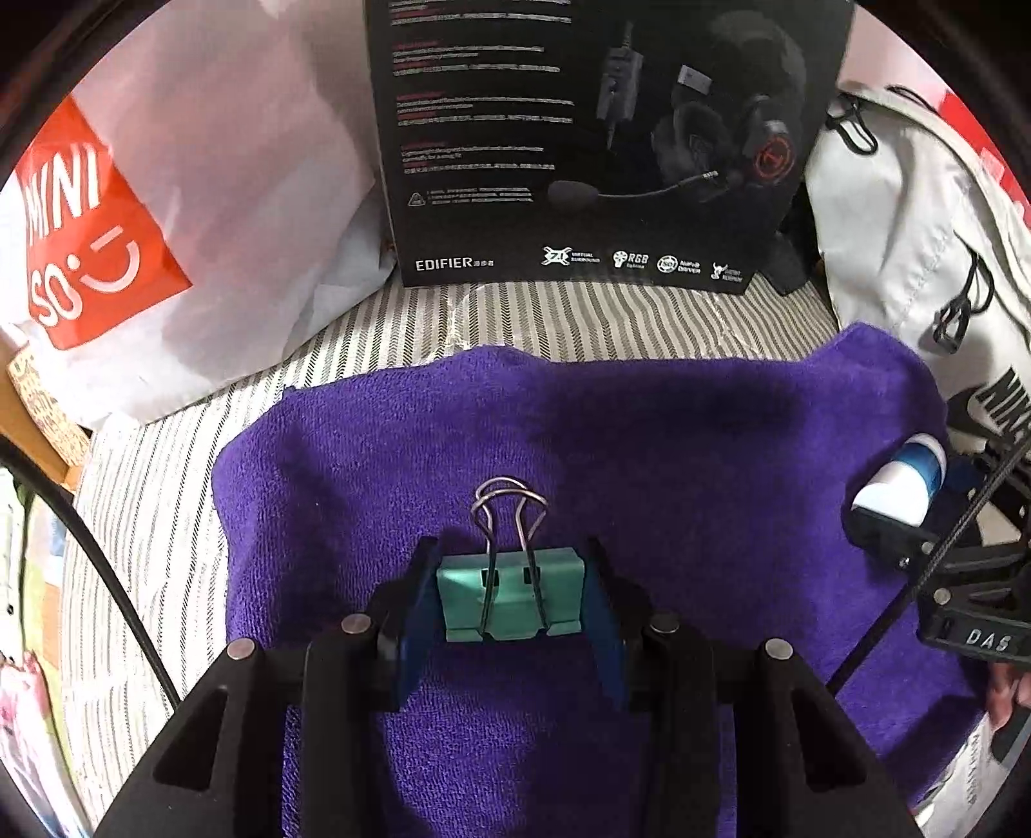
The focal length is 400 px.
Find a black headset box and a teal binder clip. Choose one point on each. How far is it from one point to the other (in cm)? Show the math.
Black headset box: pixel (624, 140), depth ≈ 12.6 cm
Teal binder clip: pixel (528, 592), depth ≈ 10.4 cm
Difference in the image plane ≈ 17.7 cm
Depth difference = 12.6 − 10.4 = 2.2 cm
Total distance = √(difference in the image plane² + depth difference²) = √(17.7² + 2.2²) = 17.8 cm
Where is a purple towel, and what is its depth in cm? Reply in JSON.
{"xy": [714, 478], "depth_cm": 13.8}
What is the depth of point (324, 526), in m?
0.113
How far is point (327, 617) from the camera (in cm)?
10.2
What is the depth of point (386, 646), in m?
0.068
